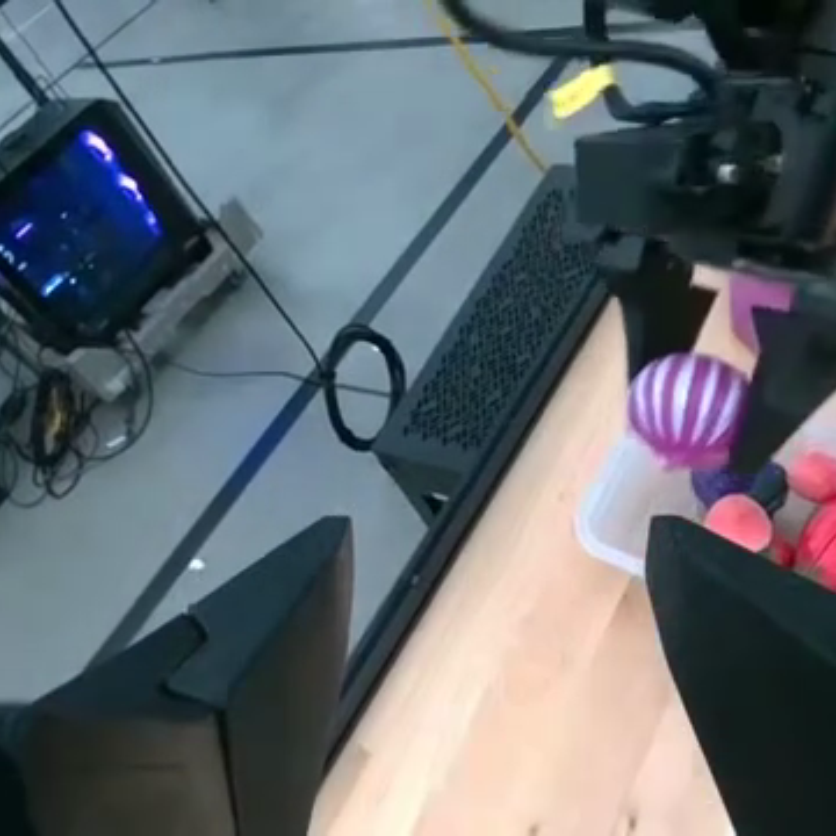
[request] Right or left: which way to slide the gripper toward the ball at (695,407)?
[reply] From what I can see, right.
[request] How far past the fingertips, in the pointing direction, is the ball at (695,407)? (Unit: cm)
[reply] 18.4 centimetres.
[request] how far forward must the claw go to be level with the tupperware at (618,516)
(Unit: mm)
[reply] 314 millimetres ahead.
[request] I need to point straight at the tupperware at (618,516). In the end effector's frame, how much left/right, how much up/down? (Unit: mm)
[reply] Move the gripper 98 millimetres to the right and 152 millimetres down.
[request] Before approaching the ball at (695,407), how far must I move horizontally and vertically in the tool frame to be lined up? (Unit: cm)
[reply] The alignment correction needed for the ball at (695,407) in gripper coordinates is 9.0 centimetres to the right and 3.9 centimetres down.
